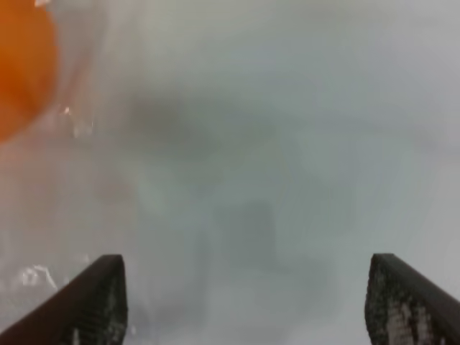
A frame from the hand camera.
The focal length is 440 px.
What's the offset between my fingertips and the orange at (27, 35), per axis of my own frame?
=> 7.7 cm left, then 5.8 cm up, then 7.6 cm forward.
